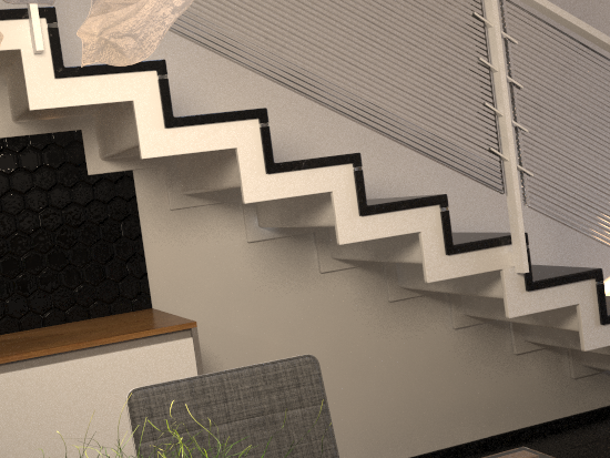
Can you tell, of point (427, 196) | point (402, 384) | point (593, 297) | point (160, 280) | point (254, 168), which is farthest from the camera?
point (402, 384)

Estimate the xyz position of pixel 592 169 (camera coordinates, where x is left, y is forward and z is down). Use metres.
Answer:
(-0.99, 3.40, -0.21)

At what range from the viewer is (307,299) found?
4016mm

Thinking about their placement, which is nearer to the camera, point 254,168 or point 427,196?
point 254,168

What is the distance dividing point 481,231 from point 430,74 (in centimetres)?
134

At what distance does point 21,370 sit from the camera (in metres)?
2.99

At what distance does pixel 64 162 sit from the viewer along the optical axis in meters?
3.63

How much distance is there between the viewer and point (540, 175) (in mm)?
3314

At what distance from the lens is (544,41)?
332 centimetres

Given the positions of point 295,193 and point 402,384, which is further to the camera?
point 402,384

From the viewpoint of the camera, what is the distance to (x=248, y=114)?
296 centimetres

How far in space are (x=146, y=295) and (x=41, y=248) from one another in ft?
1.41

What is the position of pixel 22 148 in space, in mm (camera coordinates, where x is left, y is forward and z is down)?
(1026, 3569, -294)

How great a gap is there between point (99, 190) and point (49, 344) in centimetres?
76

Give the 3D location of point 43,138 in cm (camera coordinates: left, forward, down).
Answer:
(96, 360, -33)

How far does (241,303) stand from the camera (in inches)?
154

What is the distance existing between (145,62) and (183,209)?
1.06 metres

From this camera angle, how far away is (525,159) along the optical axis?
3292mm

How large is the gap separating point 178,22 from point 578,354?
2.60 meters

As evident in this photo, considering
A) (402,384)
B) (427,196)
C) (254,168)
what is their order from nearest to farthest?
(254,168) < (427,196) < (402,384)

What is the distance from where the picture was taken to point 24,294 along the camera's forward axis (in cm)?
357

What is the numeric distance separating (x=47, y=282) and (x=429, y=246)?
1.42 metres

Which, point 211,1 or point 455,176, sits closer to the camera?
point 211,1
